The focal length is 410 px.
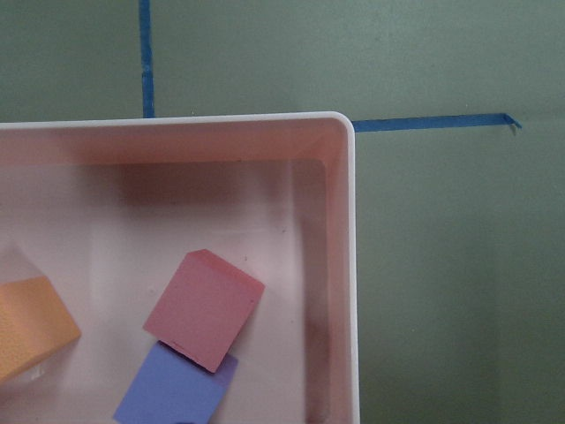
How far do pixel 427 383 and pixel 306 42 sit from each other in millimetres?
310

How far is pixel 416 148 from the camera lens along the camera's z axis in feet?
1.149

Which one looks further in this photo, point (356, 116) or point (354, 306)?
point (356, 116)

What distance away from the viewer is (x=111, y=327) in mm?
353

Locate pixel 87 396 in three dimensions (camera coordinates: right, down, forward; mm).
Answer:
(-169, 160, 351)

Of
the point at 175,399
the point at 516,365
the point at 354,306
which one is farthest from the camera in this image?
the point at 516,365

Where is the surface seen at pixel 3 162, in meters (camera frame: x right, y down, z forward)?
(-0.241, -0.041, 0.349)

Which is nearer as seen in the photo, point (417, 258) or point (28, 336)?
point (28, 336)

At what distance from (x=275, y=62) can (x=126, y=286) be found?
235mm

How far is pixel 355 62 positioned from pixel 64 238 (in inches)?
11.72

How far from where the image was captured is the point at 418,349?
1.128 feet

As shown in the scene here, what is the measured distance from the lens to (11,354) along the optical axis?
0.961ft

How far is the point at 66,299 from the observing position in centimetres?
35.5

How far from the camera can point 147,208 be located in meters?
0.355

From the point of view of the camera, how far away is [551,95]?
347 millimetres

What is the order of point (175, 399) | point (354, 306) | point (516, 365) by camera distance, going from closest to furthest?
point (354, 306)
point (175, 399)
point (516, 365)

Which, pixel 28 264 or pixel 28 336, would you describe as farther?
pixel 28 264

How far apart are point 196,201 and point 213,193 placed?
0.016 metres

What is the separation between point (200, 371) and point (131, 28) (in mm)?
297

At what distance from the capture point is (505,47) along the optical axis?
35.0cm

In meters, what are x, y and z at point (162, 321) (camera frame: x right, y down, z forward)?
(-0.086, 0.079, 0.291)

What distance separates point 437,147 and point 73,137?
28.4 cm

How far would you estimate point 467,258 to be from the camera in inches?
13.59
